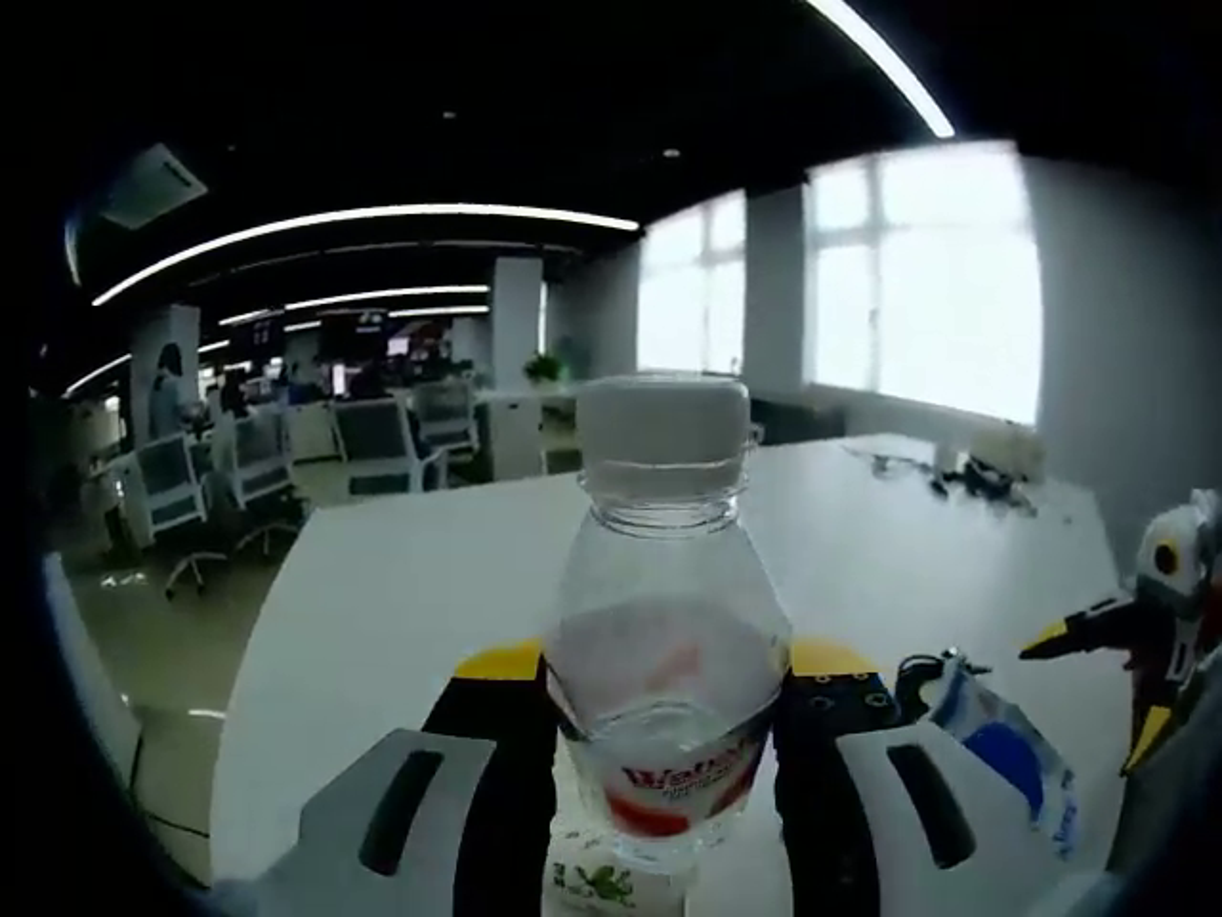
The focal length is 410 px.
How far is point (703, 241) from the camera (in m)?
3.49
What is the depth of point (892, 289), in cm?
210.7
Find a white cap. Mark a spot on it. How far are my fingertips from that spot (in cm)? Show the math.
Where the fingertips would meet: pixel (645, 628), depth ≈ 12.4 cm
White cap: pixel (663, 438), depth ≈ 6.4 cm
Forward = object depth - fingertip depth = 6.4 - 12.4 = -6.0 cm
Right of the fingertips ≈ 0.4 cm
Down from the fingertips ≈ -5.6 cm
Straight-line distance = √(forward² + right² + down²) = √((-6.0)² + 0.4² + (-5.6)²) = 8.2 cm
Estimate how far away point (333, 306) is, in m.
4.04
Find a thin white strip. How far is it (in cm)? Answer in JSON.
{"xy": [392, 209], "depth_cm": 246.6}
